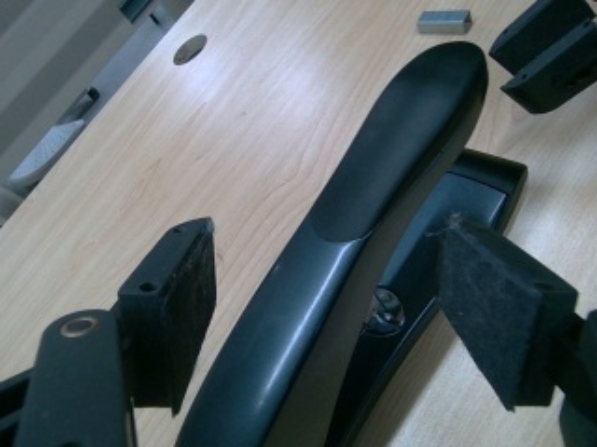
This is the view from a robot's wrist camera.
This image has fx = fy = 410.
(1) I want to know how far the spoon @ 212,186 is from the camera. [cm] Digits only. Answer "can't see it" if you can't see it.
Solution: can't see it
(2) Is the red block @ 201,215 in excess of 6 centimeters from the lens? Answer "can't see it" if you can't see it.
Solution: can't see it
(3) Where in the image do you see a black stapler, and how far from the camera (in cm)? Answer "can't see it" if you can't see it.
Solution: 375,187, 14.2 centimeters
